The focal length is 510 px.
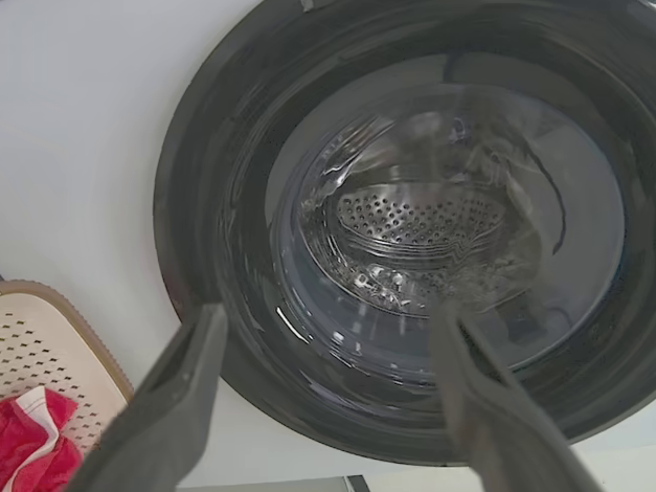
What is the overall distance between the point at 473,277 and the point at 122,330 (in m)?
0.39

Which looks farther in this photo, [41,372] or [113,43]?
[41,372]

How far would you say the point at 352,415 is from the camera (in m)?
0.56

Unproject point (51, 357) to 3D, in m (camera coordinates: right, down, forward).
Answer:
(-0.278, 0.113, 0.515)

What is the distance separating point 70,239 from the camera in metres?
0.53

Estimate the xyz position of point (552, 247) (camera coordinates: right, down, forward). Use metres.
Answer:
(0.210, 0.002, 0.482)

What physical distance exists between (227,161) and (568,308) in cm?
34.2

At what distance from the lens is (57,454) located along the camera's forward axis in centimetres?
51.6

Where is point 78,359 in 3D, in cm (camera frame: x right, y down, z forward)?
(-25.2, 11.5, 51.7)

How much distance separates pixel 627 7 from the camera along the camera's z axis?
13.89 inches

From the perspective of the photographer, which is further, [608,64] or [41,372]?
[41,372]

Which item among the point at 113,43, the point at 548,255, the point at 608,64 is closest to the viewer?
the point at 608,64

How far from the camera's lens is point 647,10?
1.158 ft

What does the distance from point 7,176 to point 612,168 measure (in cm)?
54.6

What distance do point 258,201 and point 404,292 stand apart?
0.621 feet

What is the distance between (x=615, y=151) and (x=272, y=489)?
1.03 m

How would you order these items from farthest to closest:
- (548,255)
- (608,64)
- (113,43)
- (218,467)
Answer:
(218,467) → (548,255) → (113,43) → (608,64)

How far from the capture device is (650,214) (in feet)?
1.38

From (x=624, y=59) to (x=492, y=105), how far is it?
9.8 centimetres

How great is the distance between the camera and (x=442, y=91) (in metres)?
0.42

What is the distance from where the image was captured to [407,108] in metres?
0.44

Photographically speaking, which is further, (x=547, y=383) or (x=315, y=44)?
(x=547, y=383)

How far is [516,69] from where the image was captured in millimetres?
401
